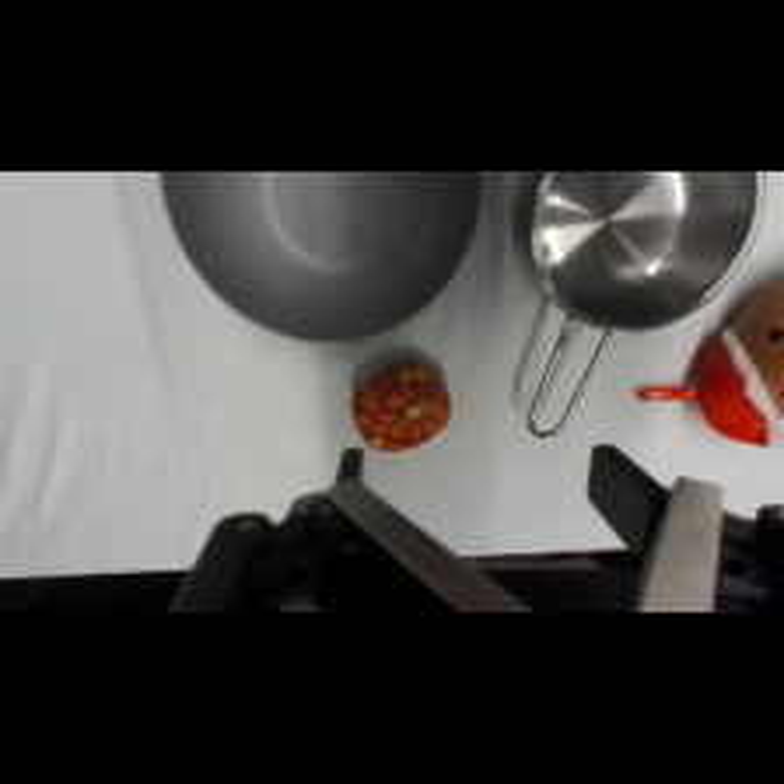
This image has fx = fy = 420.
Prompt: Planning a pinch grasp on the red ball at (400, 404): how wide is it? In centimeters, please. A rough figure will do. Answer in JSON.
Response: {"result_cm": 7}

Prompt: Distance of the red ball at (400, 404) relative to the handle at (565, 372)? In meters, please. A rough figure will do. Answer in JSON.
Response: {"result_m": 0.14}

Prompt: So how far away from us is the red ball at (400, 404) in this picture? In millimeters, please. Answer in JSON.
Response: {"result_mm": 292}

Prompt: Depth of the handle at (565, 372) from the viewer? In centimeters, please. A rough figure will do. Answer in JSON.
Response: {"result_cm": 33}

